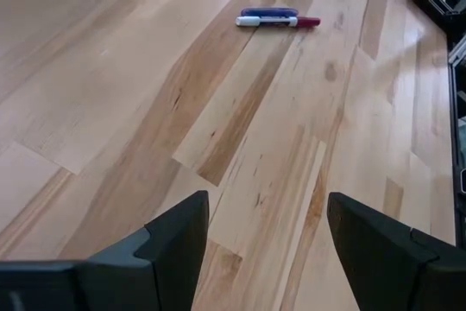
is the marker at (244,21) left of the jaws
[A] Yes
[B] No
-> [A] Yes
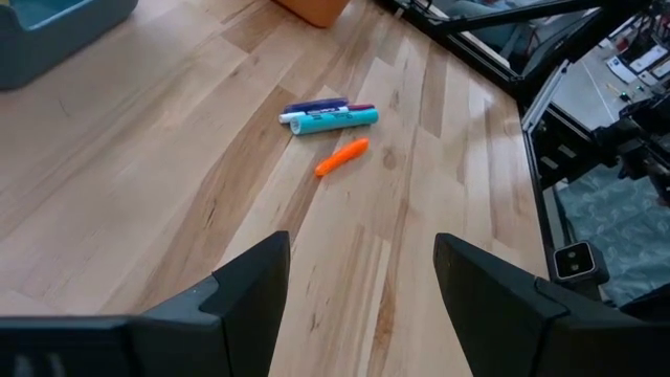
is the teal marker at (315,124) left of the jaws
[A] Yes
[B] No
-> [A] Yes
